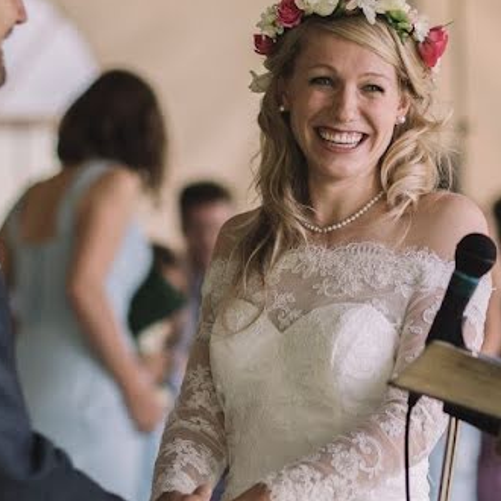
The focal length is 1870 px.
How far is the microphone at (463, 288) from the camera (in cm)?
267.2
